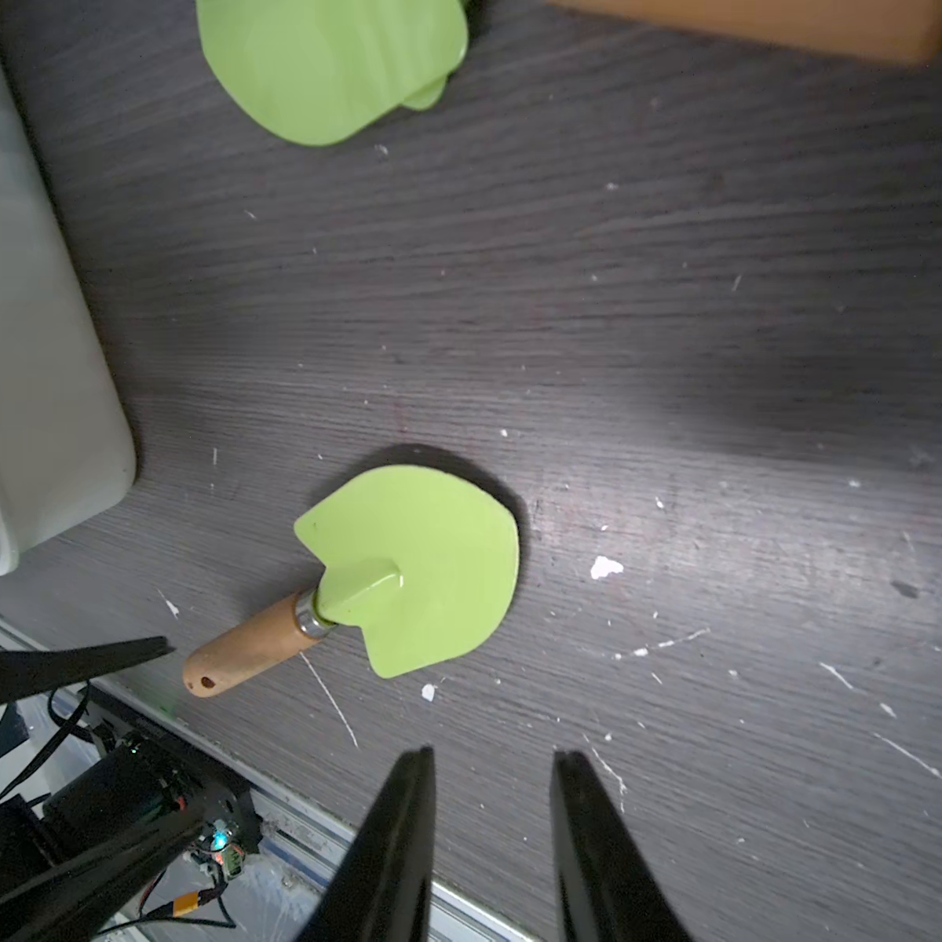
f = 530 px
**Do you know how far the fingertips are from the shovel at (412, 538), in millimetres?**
Straight-line range from the fingertips to the shovel at (412, 538): 102 mm.

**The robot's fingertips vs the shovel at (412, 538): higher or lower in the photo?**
The robot's fingertips are lower in the photo.

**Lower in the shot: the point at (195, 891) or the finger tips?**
In the shot, the point at (195, 891) appears lower than the finger tips.

